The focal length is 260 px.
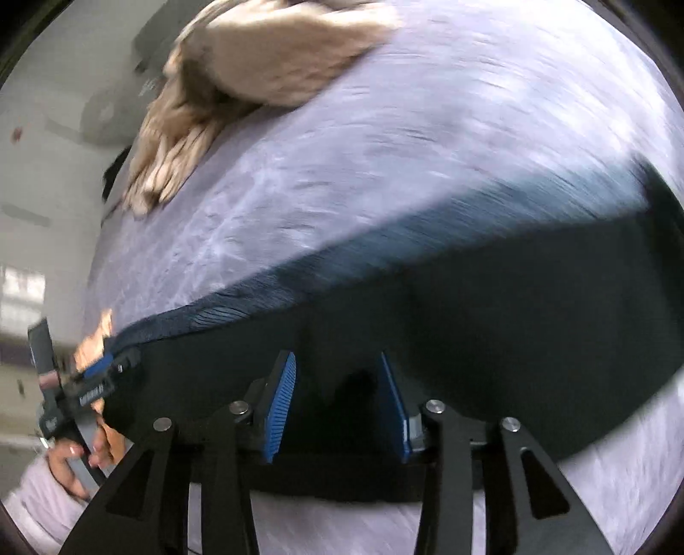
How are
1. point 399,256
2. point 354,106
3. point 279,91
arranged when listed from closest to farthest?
point 399,256 → point 354,106 → point 279,91

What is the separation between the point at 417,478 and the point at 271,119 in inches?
14.33

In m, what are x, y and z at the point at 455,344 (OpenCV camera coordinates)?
(0.061, 0.028, 0.125)

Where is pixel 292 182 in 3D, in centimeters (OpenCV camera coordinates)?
(-3.7, -8.9, 20.2)

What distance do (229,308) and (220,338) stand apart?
28mm

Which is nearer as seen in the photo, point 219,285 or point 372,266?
point 372,266

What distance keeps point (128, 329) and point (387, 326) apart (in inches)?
14.72

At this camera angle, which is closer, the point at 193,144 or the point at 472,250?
the point at 472,250

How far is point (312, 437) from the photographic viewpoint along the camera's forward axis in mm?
146

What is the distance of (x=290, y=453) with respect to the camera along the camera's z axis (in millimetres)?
148

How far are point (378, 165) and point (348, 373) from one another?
13.7 centimetres

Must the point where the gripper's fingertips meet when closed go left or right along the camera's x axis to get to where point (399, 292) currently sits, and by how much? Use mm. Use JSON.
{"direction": "right", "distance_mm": 34}

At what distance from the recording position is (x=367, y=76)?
198 millimetres

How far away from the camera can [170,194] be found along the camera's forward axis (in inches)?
13.97

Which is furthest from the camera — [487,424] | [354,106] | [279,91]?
[279,91]

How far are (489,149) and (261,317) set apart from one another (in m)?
0.204

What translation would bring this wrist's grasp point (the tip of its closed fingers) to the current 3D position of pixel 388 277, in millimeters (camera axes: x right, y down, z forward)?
(29, -45, 23)

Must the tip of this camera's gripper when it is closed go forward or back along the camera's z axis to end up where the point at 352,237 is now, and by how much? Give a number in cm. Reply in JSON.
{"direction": "forward", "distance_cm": 3.9}

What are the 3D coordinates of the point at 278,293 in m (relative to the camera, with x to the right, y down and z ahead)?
(-0.044, 0.002, 0.192)

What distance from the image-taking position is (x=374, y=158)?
16.6 centimetres

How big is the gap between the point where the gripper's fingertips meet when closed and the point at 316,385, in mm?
37

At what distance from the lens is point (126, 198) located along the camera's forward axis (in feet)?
1.852

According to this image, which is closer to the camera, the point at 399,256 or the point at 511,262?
the point at 511,262

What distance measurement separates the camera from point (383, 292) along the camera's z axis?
15.2 centimetres

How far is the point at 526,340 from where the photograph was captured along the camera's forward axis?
10.6 centimetres

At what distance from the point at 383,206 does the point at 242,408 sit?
14.1cm

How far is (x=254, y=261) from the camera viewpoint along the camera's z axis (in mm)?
207
